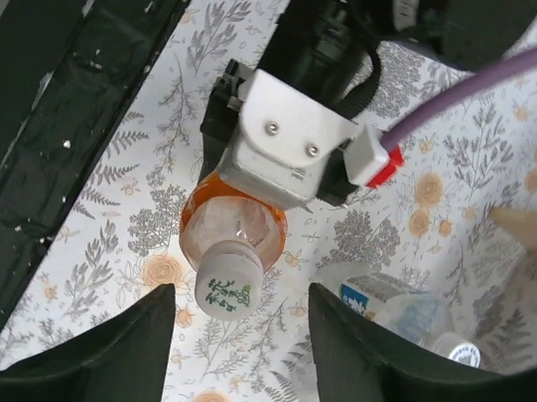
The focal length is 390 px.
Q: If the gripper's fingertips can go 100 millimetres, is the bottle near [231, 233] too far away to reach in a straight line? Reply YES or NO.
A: NO.
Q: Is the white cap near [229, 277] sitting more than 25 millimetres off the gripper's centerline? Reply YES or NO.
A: NO.
